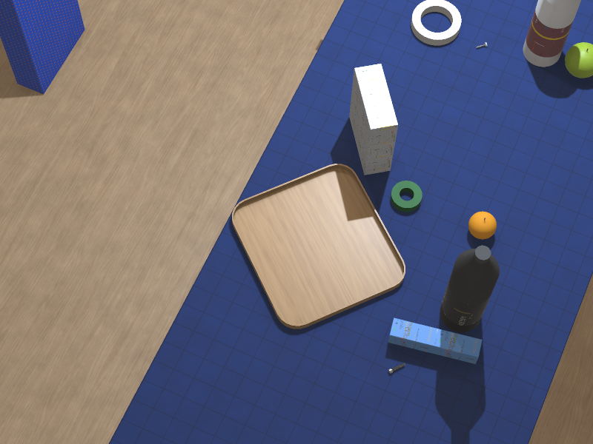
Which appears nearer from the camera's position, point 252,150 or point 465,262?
point 465,262

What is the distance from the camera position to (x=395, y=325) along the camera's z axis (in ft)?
8.184

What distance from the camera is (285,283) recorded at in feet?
8.457

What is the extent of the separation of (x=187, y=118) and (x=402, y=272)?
1230mm

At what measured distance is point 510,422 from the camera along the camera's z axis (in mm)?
2455

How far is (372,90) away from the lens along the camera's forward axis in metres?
2.551

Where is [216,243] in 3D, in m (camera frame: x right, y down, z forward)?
(-0.172, 0.047, 2.618)

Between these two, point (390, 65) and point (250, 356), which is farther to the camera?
point (390, 65)

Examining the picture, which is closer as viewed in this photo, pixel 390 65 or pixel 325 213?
pixel 325 213

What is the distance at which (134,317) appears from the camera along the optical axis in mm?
3335

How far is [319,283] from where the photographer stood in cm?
257.9

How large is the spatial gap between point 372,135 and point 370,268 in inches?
11.29

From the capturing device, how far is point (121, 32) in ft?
12.259

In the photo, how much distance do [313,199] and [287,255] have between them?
5.78 inches

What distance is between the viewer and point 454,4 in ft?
9.502

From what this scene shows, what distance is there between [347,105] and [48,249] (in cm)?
109.6

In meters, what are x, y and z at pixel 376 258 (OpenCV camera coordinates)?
(0.171, 0.079, 2.605)
